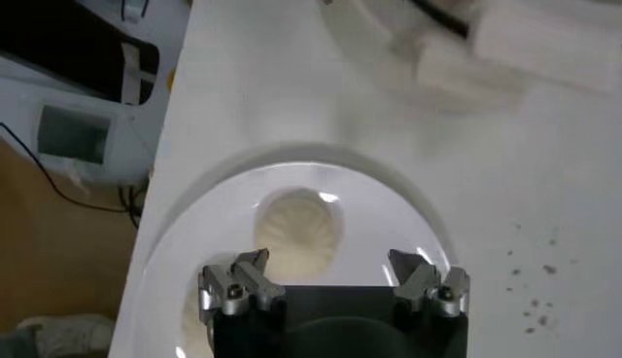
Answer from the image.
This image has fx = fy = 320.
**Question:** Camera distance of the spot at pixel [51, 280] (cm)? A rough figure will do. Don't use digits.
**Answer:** One hundred centimetres

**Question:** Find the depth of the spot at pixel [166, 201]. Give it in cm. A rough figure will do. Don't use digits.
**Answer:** Thirty-three centimetres

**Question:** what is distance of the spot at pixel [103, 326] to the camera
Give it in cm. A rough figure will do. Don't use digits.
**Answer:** Ninety-seven centimetres

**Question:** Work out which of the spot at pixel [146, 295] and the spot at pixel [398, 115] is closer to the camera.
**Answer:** The spot at pixel [146, 295]

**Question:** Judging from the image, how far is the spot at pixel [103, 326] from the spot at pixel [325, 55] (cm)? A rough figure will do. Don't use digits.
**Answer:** One hundred eight centimetres

